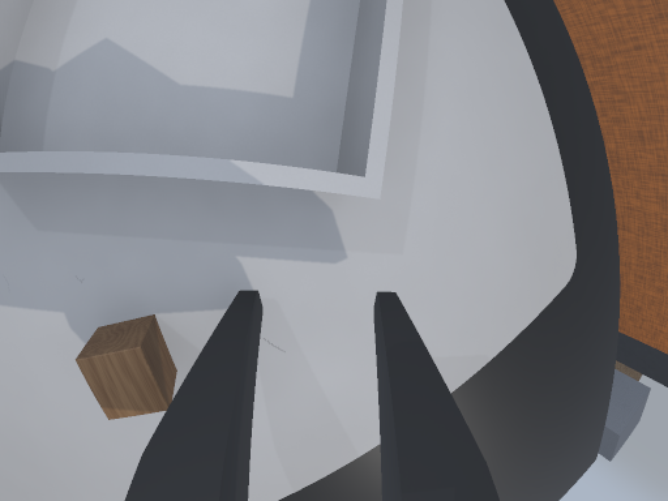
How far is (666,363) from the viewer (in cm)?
137.4

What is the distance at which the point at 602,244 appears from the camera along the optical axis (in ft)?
0.645

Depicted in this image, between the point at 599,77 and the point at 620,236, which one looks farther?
the point at 620,236

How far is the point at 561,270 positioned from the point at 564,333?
0.060 metres

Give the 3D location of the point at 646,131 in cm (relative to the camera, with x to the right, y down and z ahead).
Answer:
(49.1, -18.8, 31.9)

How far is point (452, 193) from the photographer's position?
0.445 ft

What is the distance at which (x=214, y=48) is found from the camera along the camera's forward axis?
3.57 inches

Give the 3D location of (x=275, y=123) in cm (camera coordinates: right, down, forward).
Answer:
(-2.0, -4.3, 10.4)

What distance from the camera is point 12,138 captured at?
0.234 ft

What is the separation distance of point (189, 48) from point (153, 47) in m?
0.013

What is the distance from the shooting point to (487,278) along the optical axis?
0.154m

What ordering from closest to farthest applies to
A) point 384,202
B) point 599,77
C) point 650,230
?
1. point 384,202
2. point 599,77
3. point 650,230

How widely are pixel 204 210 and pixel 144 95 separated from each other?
0.046 metres

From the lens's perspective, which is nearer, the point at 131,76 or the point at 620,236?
the point at 131,76

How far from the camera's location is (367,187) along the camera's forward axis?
3.61 inches

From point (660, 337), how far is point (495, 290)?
2.448 ft

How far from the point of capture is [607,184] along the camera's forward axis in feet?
0.607
